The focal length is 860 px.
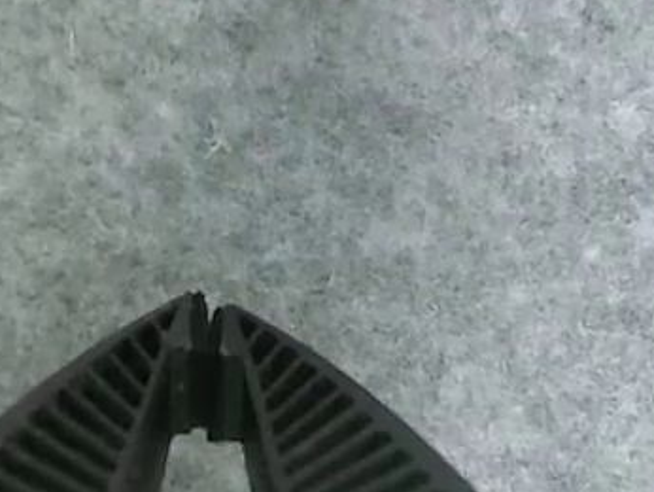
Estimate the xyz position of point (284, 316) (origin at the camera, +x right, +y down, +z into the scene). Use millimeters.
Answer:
(-7, 12, 150)

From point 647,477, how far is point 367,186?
0.263ft

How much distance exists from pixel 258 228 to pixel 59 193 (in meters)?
0.034

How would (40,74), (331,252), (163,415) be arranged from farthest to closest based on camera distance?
1. (331,252)
2. (40,74)
3. (163,415)

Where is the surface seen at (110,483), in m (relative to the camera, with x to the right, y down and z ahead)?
(-0.023, 0.025, 0.093)

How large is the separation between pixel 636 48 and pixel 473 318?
70mm

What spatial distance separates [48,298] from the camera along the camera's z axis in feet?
0.434

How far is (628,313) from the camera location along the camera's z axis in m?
0.179

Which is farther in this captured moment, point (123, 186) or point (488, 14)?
point (488, 14)

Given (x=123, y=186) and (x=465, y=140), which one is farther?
(x=465, y=140)

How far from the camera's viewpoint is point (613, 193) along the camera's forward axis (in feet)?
0.591

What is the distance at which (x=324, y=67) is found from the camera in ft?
0.513

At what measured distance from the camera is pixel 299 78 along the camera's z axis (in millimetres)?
154

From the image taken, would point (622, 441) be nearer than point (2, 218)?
No

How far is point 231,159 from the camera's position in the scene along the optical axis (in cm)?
14.7

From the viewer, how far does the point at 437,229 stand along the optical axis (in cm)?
16.4

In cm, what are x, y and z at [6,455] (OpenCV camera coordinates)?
(-3.5, 2.3, 9.3)

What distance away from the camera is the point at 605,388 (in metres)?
0.175

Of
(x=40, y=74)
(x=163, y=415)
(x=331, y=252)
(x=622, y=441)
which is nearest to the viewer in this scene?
(x=163, y=415)

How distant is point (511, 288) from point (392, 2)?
2.32 inches

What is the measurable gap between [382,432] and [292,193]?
0.060m

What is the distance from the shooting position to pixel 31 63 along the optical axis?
0.133m
